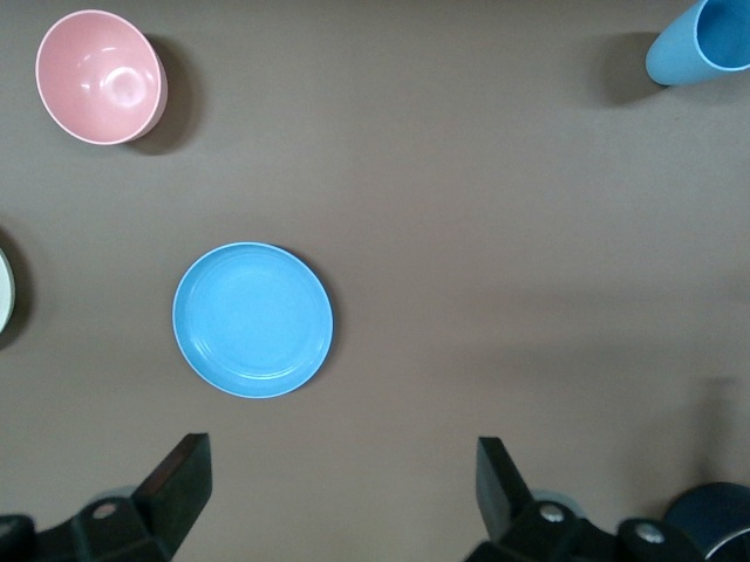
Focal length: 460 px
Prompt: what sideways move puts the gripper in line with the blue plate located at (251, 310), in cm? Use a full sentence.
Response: The off-center distance of the blue plate located at (251, 310) from the gripper centerline is 14.6 cm to the left.

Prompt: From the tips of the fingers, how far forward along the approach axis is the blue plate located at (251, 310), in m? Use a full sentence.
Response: The forward distance from the fingertips along the gripper's pointing direction to the blue plate located at (251, 310) is 0.412 m.

